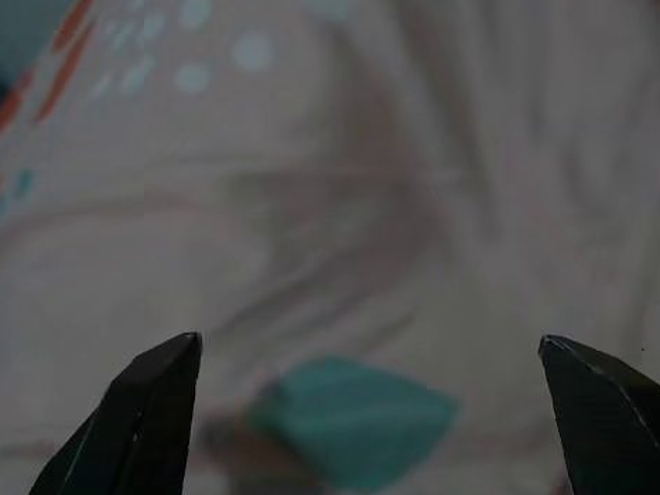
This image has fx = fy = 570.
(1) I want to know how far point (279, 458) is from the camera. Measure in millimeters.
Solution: About 125 mm
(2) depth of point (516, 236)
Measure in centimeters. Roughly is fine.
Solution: About 14 cm
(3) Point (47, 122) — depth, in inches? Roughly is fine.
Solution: About 8 in
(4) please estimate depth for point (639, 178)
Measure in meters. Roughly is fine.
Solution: About 0.15 m
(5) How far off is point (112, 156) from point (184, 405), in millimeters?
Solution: About 89 mm
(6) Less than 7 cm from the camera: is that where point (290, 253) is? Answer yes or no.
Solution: No
